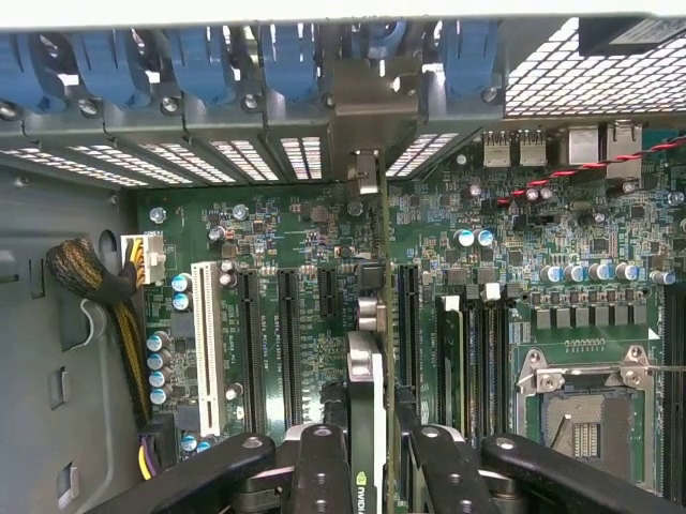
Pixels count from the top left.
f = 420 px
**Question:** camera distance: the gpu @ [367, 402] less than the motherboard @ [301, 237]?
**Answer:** Yes

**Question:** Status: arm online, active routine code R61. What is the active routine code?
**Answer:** It's R61.

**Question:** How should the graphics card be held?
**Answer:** By its edges, avoiding the contacts.

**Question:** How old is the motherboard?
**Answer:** The photo can't tell me its age.

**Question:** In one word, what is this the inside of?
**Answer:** Computer

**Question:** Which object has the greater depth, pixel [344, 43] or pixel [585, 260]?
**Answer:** pixel [585, 260]

